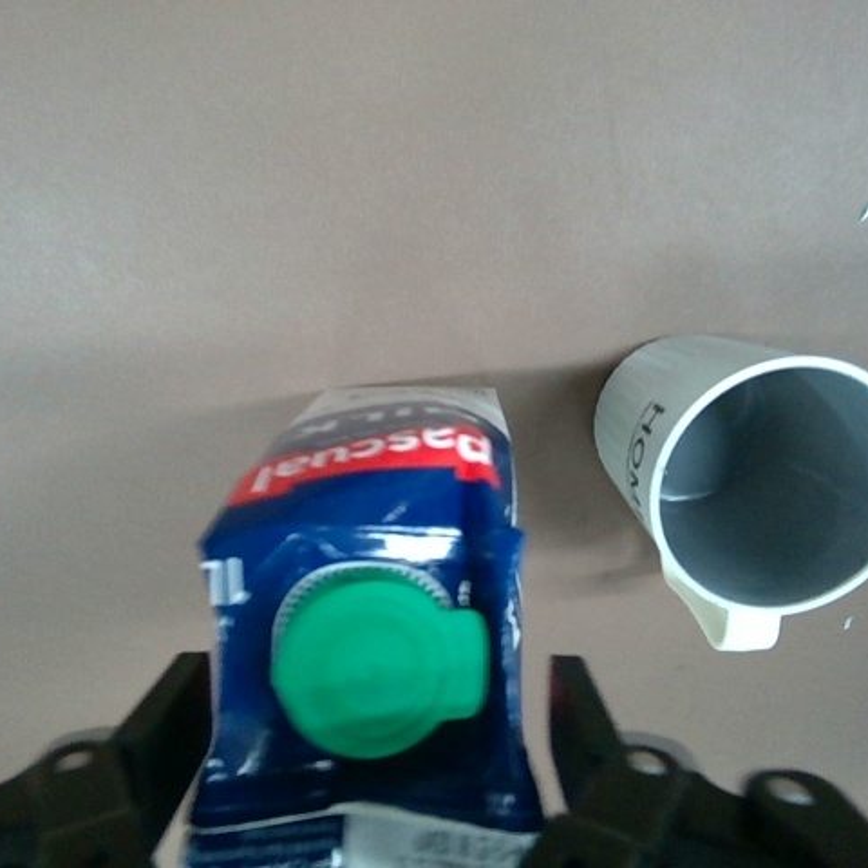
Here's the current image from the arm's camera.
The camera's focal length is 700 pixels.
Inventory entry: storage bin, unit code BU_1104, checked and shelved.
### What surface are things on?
A plain greyish-brown surface

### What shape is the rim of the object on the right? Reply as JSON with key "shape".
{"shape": "round"}

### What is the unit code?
The unit code is BU_1104.

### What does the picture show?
A blue Pascual milk carton with a green cap sits between dark gripper fingers, with a white mug to its right.

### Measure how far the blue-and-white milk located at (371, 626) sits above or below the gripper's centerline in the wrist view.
In the gripper's frame, the blue-and-white milk located at (371, 626) sits relative to its pointing line, up or down, at 3.7 centimetres up.

